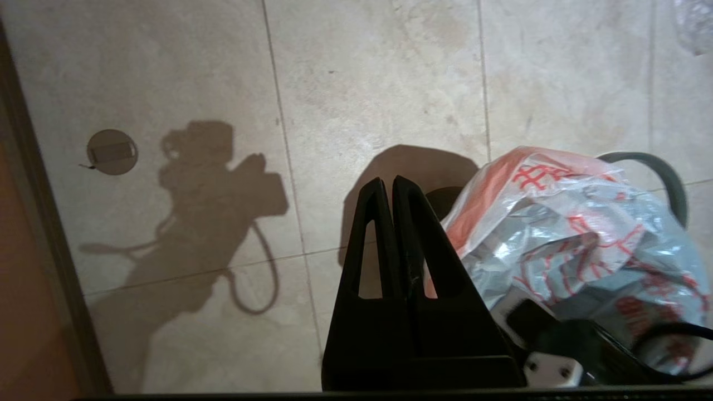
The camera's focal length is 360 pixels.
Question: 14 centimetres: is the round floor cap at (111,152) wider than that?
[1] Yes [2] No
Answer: [2]

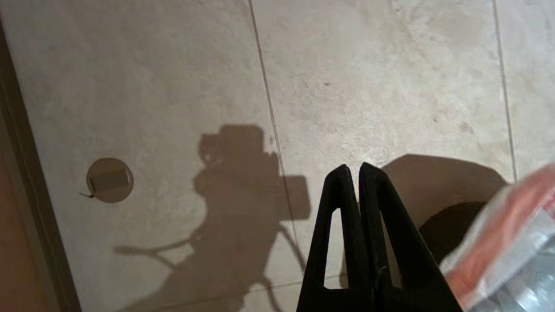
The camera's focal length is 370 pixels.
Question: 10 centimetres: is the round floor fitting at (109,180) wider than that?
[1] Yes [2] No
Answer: [2]

